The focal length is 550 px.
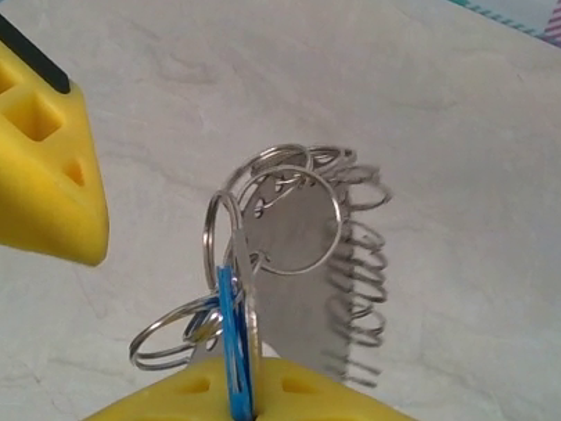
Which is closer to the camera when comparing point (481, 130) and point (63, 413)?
point (63, 413)

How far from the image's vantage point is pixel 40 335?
44.6cm

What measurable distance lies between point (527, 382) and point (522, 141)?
0.21 m

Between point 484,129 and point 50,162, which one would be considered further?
point 484,129

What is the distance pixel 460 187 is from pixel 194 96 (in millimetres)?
274

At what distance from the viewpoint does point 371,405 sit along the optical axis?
7.6 centimetres

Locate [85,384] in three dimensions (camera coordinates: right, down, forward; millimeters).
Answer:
(-155, 138, 426)

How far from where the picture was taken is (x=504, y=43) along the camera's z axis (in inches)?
22.06

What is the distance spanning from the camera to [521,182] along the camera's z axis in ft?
1.59

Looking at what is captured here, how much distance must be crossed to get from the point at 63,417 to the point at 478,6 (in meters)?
0.57

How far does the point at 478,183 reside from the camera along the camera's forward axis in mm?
487

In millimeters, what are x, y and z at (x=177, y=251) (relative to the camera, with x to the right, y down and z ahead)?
(-90, 36, 475)

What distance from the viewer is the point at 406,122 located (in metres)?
0.52

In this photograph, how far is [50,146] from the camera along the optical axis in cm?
10.9

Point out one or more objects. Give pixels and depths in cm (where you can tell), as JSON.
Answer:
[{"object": "blue tag", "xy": [238, 328]}, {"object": "split ring", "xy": [220, 236]}, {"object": "table", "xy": [521, 114], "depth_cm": 51.8}]

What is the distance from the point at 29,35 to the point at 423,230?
501 millimetres

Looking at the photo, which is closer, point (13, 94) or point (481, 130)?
point (13, 94)

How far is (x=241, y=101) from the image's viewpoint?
1.806ft
